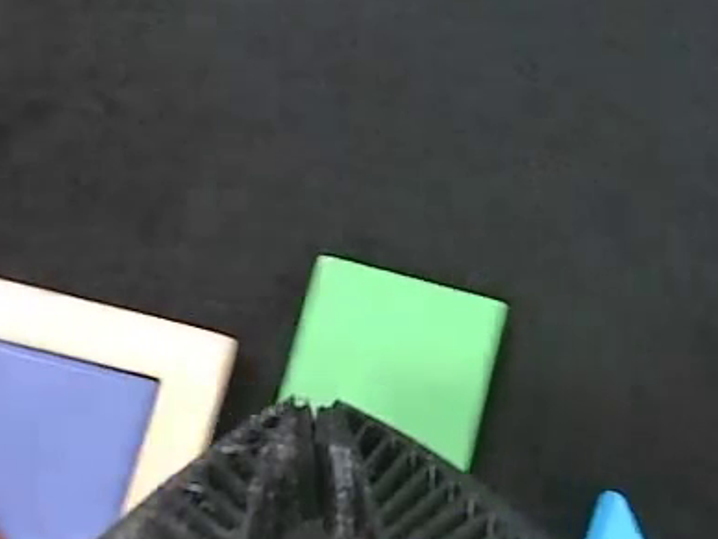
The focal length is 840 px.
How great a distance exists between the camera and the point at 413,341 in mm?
152

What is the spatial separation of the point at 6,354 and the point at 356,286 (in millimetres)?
63

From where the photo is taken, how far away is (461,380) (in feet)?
0.50

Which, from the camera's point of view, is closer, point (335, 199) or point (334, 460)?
point (334, 460)

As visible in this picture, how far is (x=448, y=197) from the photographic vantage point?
0.548 ft

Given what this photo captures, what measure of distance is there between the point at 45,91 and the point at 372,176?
6.5 cm

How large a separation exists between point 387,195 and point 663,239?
56 mm

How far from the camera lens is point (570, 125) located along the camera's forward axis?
172 mm

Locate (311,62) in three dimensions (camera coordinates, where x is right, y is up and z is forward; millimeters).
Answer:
(-9, 41, 171)

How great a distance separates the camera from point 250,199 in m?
0.16

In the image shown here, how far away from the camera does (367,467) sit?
0.377 feet

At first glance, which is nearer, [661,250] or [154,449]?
[154,449]

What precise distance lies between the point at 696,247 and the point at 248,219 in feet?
0.29

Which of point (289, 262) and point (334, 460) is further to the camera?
point (289, 262)

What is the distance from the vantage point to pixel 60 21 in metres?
0.17

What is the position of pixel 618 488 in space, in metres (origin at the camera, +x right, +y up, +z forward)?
(0.050, -0.042, 0.158)

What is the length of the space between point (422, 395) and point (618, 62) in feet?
0.27

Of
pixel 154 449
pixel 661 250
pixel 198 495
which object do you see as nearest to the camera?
pixel 198 495

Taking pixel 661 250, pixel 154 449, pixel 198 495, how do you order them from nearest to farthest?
1. pixel 198 495
2. pixel 154 449
3. pixel 661 250

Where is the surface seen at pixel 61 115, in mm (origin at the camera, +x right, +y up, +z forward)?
(-57, 29, 164)

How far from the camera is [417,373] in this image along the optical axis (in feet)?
0.50

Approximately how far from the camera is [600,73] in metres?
0.17

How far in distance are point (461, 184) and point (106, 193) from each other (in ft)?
0.23
